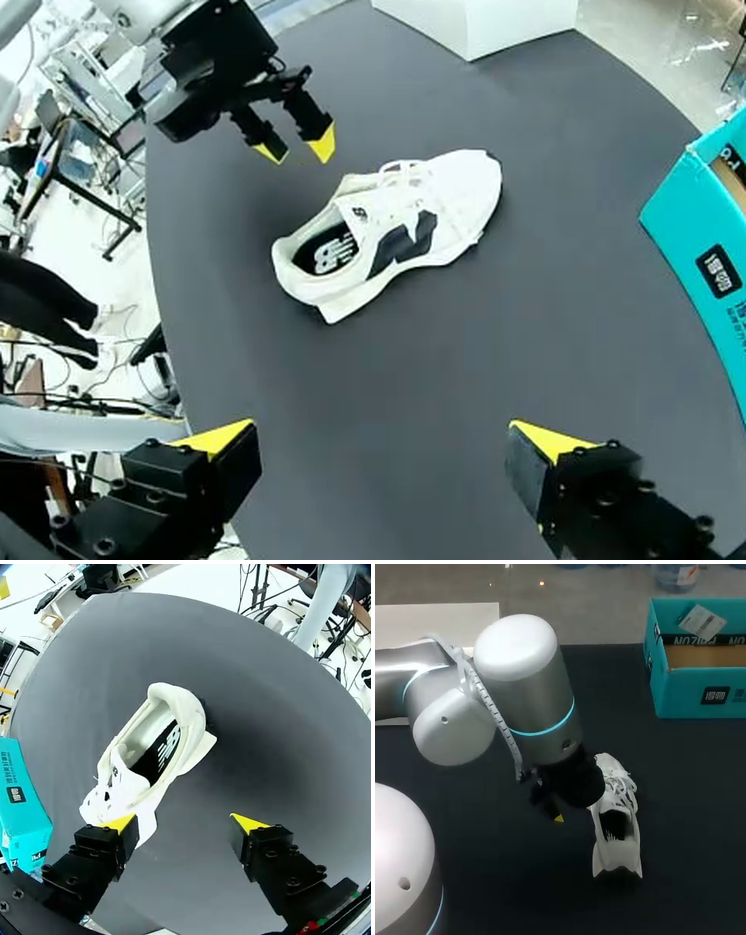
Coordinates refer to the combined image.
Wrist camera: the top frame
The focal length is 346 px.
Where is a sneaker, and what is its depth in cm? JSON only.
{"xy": [391, 223], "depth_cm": 33.9}
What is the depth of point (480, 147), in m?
0.44
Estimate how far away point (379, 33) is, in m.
0.58
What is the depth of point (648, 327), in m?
0.33
